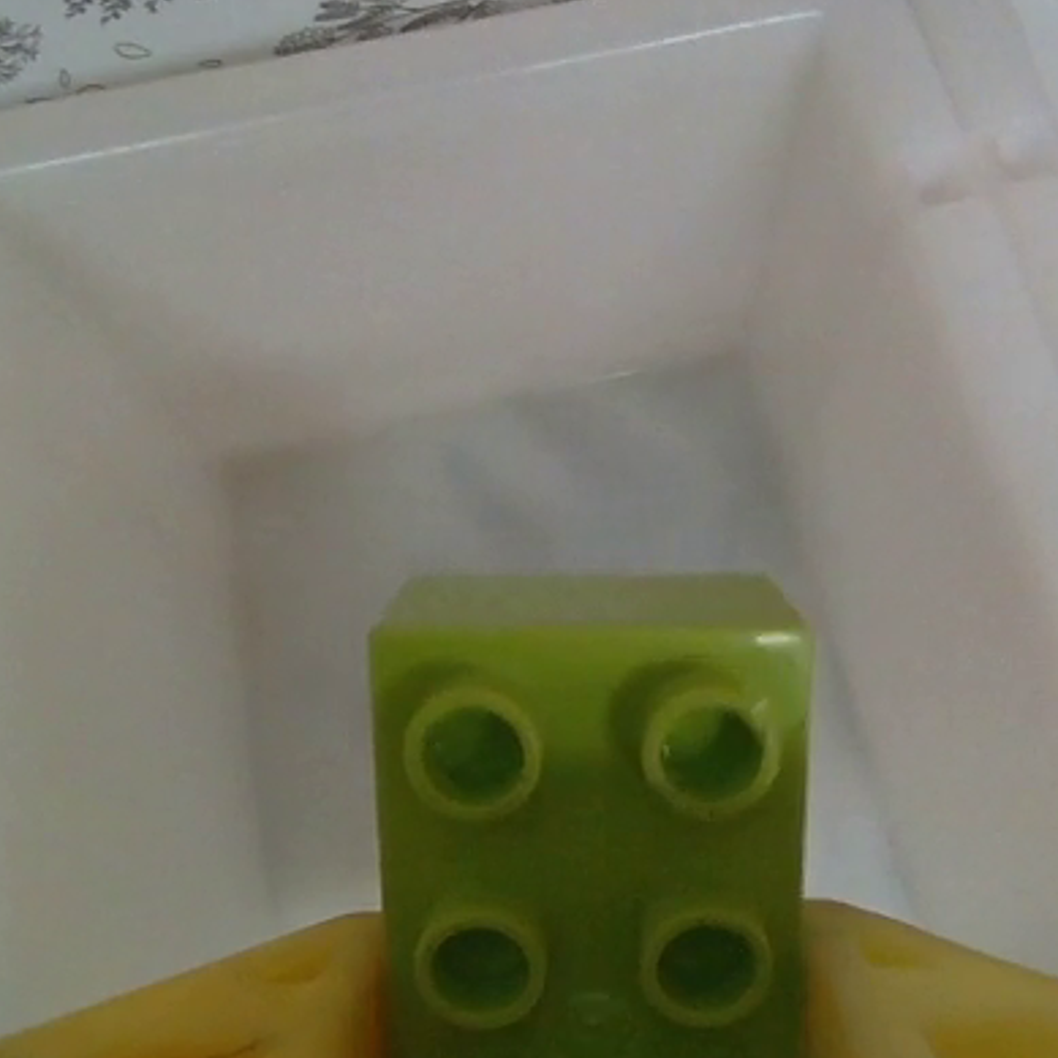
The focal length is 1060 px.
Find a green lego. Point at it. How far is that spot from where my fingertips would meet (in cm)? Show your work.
Where the fingertips would meet: pixel (595, 960), depth ≈ 9.4 cm
Green lego: pixel (594, 735), depth ≈ 7.7 cm
Forward = object depth − fingertip depth = 7.7 − 9.4 = -1.7 cm
Right of the fingertips ≈ 0.0 cm
Down from the fingertips ≈ -2.3 cm
Total distance = √(forward² + right² + down²) = √((-1.7)² + 0.0² + (-2.3)²) = 2.9 cm
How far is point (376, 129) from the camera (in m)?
0.127
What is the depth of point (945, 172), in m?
0.117
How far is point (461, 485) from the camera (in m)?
0.188
